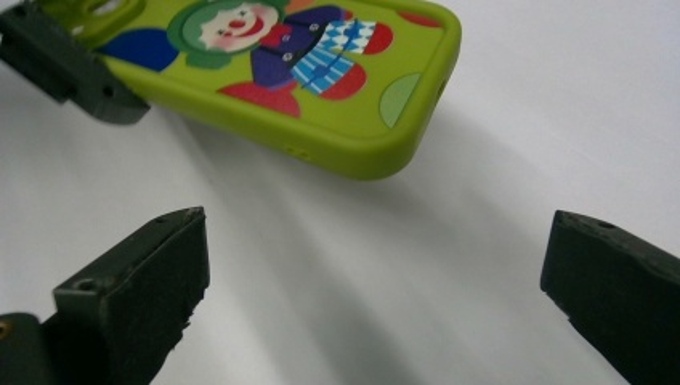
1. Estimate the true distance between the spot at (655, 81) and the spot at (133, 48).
Looks like 25.0 cm.
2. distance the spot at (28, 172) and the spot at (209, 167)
My estimate is 11.3 cm.
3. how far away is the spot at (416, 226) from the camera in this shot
Its depth is about 15.8 cm.
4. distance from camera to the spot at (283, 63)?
Close to 11.0 cm.
